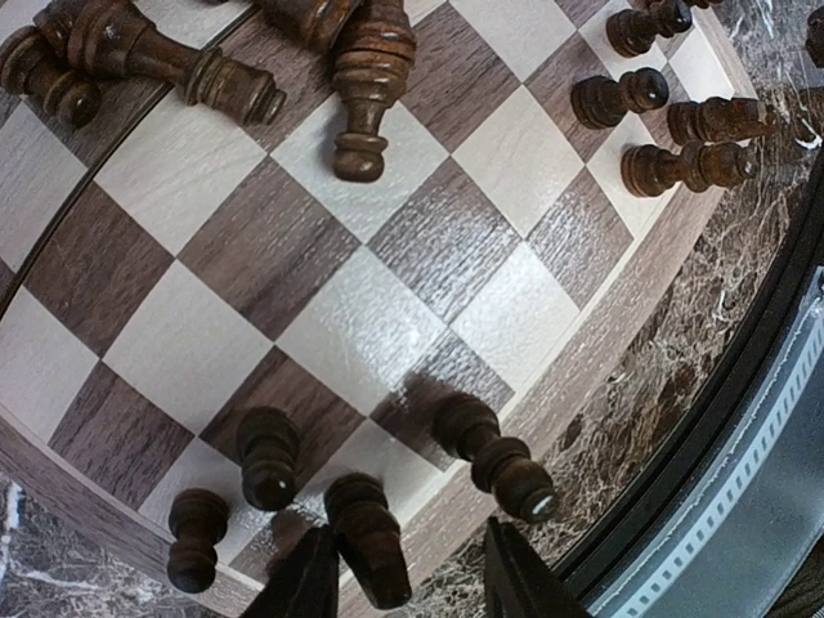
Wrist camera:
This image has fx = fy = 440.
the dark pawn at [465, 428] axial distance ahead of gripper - 2 centimeters
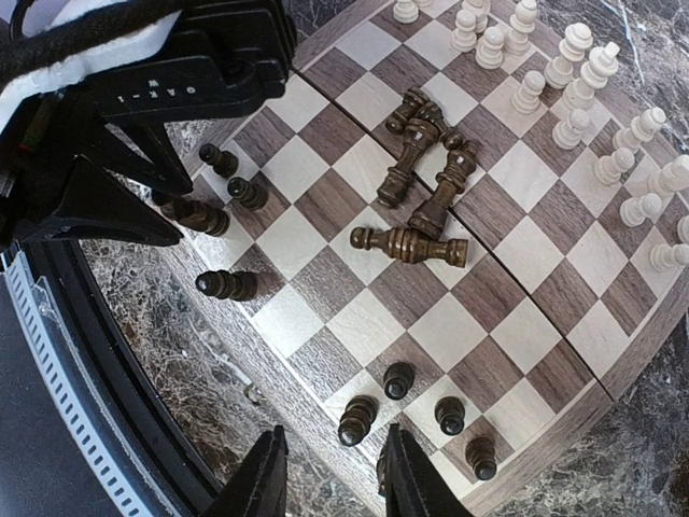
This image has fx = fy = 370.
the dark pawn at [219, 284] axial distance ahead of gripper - 9 centimeters
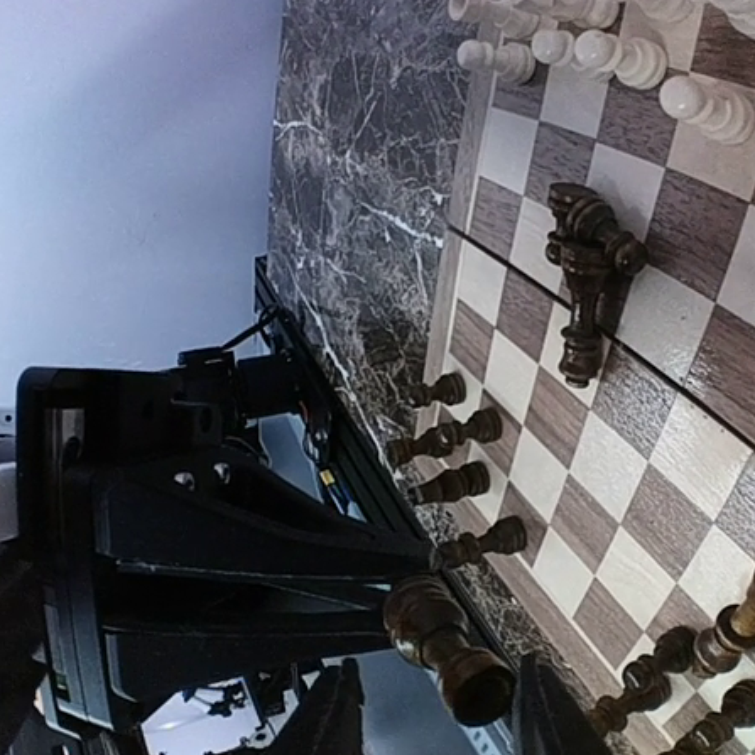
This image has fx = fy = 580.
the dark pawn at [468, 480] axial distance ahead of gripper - 16 centimeters
